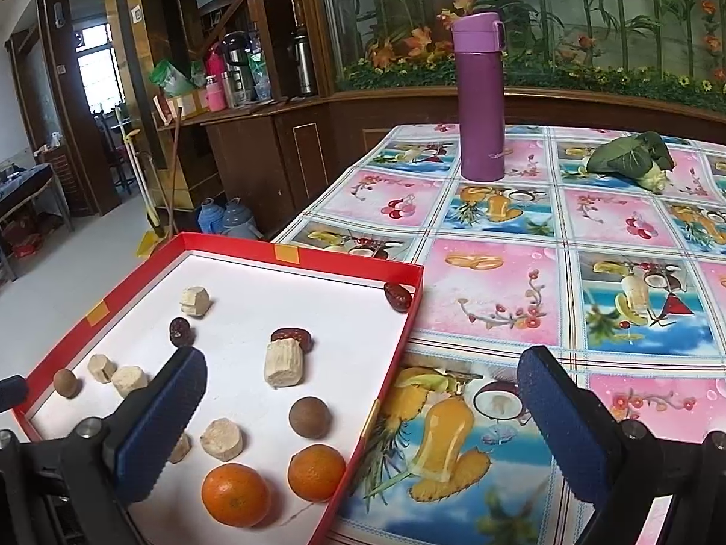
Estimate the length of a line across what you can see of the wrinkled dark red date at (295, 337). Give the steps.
Physical size ≈ 2.8 cm
Endpoints: (274, 330), (312, 344)
Size in pixels = √((312 − 274)² + (344 − 330)²) = 40 px
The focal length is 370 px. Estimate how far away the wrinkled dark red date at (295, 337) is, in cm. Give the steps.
Depth = focal length × physical size ÷ size in pixels = 370 × 2.8 ÷ 40 = 25.9 cm
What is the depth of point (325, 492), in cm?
14.8
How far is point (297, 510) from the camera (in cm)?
15.6
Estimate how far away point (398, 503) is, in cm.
15.8
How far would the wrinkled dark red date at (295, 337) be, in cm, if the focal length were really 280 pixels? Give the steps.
Depth = focal length × physical size ÷ size in pixels = 280 × 2.8 ÷ 40 = 19.6 cm
